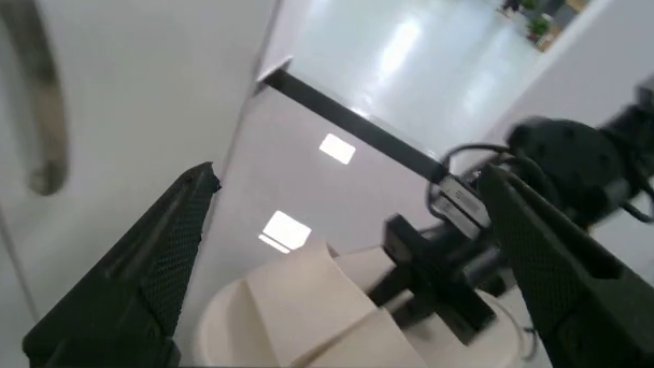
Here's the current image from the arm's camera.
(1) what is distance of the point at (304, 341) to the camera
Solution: 9.6 in
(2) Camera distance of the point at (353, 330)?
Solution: 9.7 in
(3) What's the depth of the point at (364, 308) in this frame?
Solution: 10.2 in
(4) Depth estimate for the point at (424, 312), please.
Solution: 10.5 in
